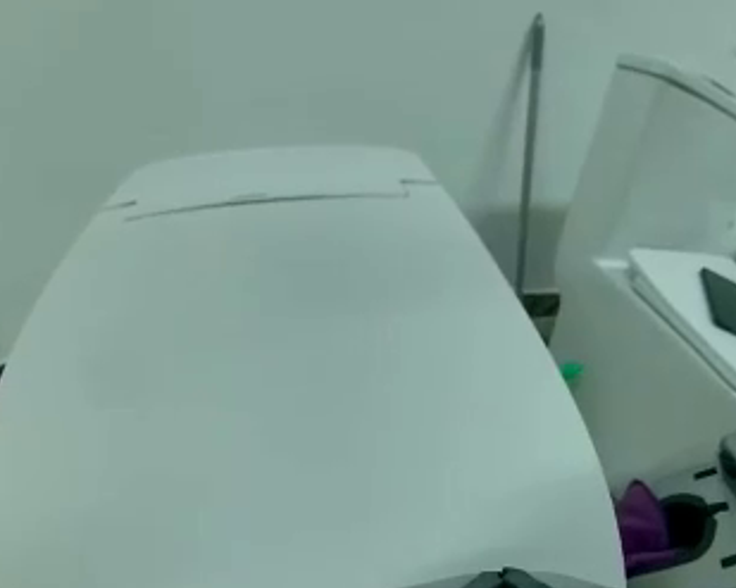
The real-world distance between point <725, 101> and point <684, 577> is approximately 70 centimeters.
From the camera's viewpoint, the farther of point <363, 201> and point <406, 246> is point <363, 201>.
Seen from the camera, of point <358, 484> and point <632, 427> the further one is point <632, 427>.
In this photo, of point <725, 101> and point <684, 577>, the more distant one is point <725, 101>.
